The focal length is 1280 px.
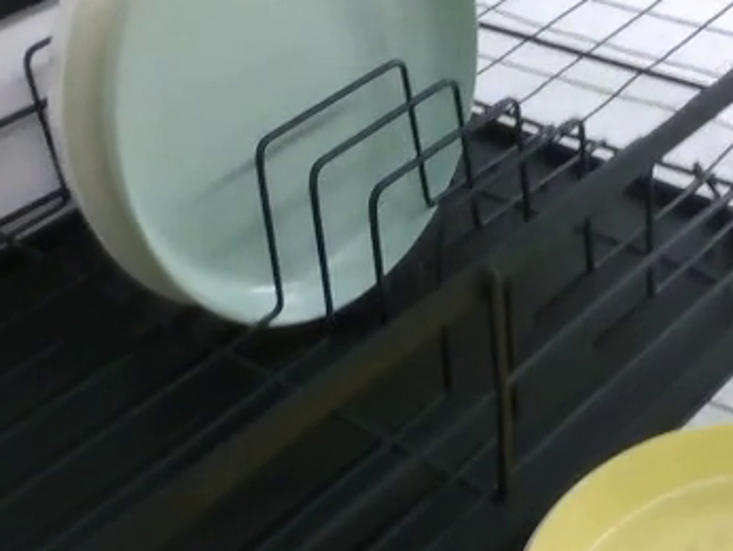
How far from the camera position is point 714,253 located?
549 millimetres

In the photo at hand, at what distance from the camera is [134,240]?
1.520 ft

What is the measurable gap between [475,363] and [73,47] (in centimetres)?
19.0

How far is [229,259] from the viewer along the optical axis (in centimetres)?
50.8

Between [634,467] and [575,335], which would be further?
[575,335]

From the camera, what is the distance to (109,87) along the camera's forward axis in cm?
43.2

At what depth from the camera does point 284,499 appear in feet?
1.494

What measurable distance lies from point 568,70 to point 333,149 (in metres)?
0.237

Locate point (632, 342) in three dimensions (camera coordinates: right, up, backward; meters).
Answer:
(0.106, -0.026, -0.506)

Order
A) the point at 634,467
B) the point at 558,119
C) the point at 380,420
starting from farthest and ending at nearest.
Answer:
1. the point at 558,119
2. the point at 380,420
3. the point at 634,467

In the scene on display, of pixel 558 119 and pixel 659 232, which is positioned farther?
pixel 558 119

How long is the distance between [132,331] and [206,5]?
14.3cm

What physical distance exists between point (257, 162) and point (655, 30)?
34.0 centimetres

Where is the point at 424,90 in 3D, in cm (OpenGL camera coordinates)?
(2.5, 7.9, -55.5)

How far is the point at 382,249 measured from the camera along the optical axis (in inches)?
21.65

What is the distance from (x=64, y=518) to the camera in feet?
1.497

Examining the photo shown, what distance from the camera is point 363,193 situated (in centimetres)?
54.6

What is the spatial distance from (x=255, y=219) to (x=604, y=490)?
0.603ft

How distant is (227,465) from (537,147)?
33.2 cm

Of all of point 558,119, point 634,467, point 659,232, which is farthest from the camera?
point 558,119

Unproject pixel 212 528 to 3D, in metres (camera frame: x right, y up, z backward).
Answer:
(-0.053, -0.088, -0.448)

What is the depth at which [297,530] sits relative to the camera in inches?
17.47

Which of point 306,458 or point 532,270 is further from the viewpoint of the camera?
point 532,270
